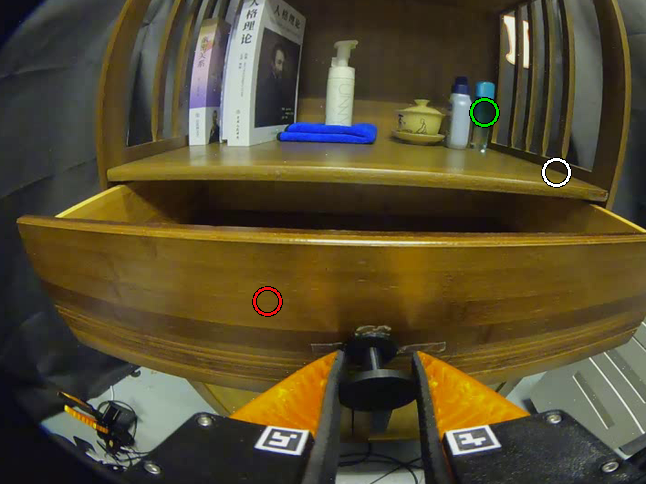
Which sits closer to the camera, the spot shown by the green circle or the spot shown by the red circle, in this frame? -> The spot shown by the red circle.
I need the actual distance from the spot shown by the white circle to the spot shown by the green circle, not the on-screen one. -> 19.6 centimetres.
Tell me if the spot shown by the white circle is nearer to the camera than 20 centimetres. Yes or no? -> No.
